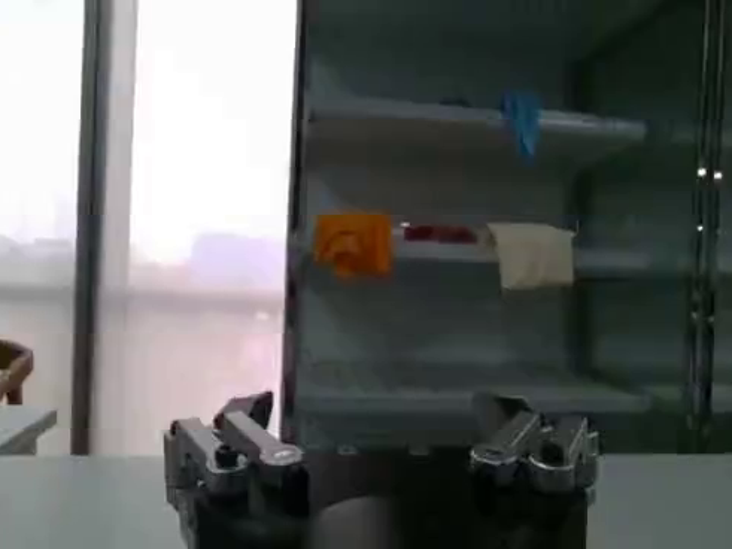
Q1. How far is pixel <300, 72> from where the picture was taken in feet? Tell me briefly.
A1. From where the picture was taken, pixel <300, 72> is about 4.4ft away.

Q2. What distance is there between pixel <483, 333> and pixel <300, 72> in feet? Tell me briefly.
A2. A straight line from pixel <483, 333> to pixel <300, 72> would be 3.1ft long.

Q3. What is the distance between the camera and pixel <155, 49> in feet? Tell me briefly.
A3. The distance from the camera to pixel <155, 49> is 5.4ft.

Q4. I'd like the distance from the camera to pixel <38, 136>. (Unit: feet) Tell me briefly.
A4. From the lens, pixel <38, 136> is about 5.3ft away.

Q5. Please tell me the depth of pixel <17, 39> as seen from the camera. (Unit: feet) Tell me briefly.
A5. In this image, the depth of pixel <17, 39> is roughly 5.3ft.

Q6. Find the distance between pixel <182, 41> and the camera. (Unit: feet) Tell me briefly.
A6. Seen from the camera, pixel <182, 41> lies at a depth of 5.4ft.

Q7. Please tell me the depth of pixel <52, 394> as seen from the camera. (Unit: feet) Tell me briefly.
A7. Pixel <52, 394> sits 5.4ft from the camera.

